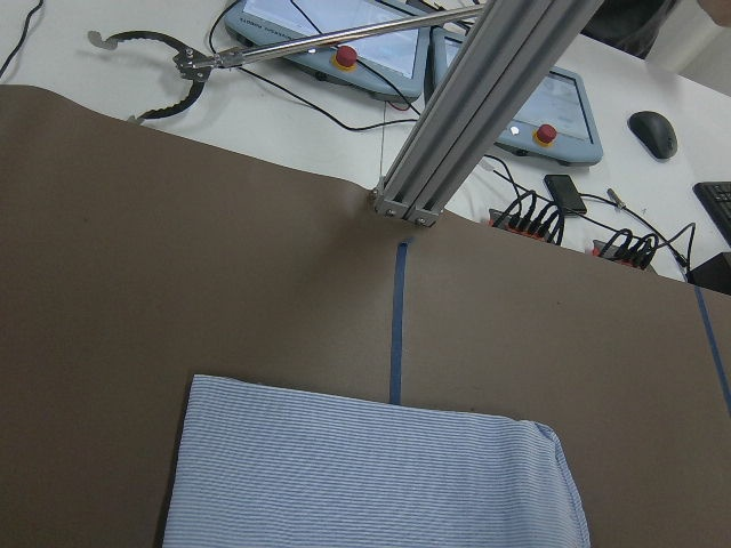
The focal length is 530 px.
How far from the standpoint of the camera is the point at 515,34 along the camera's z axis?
378 millimetres

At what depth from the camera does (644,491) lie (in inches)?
19.23

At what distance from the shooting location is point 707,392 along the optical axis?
57.8 cm

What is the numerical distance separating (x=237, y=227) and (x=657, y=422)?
455 mm

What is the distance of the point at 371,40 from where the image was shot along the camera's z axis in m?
0.809

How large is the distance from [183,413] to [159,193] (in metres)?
0.200

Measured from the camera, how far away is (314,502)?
1.260ft

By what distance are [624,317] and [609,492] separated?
0.200m

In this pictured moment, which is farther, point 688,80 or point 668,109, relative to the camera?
point 688,80

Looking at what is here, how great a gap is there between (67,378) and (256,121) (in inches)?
16.91

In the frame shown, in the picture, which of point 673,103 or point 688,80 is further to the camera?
point 688,80

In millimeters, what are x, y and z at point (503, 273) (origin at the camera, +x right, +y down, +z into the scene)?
(145, -4, 563)

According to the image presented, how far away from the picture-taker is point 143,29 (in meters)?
0.706

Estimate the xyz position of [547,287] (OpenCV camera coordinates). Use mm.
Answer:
(197, 11, 575)

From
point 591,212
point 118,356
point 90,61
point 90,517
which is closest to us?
point 90,517

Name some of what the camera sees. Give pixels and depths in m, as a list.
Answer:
- aluminium post [480,104]: 0.428 m

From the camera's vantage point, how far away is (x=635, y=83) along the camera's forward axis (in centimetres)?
108.8

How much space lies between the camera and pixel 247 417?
15.70 inches
